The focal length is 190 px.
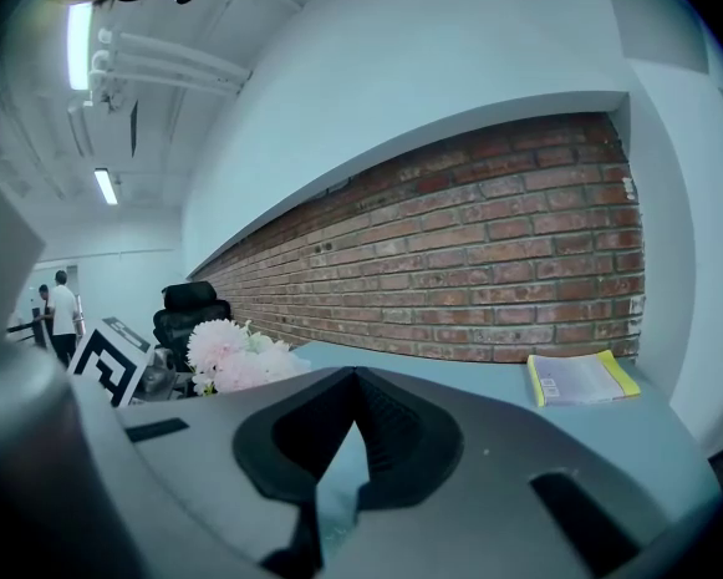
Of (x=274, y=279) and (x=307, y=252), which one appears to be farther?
(x=274, y=279)

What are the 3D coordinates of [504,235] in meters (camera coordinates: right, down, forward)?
(0.382, -0.137, 0.420)

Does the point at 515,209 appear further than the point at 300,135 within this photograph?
No

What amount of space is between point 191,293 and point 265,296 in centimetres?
52.0

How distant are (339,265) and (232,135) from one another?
1.498 metres

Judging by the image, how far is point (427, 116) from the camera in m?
0.347

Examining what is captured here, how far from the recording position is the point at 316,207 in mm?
786

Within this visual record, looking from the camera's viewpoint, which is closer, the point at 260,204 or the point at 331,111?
the point at 331,111

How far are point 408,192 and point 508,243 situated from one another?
0.333 meters

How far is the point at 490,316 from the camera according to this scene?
18.71 inches

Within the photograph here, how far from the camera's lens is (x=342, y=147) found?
50.3cm

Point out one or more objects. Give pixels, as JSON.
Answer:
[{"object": "bouquet", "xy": [244, 353]}]

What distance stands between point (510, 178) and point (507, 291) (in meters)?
0.307

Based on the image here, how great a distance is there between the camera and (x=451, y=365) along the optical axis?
53.2cm

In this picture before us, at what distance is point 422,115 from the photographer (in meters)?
0.352

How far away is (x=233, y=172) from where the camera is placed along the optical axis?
1.028m

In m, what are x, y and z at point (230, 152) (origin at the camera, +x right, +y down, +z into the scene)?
(-1.008, -1.041, 1.055)

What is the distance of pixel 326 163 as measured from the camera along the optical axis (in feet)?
1.807
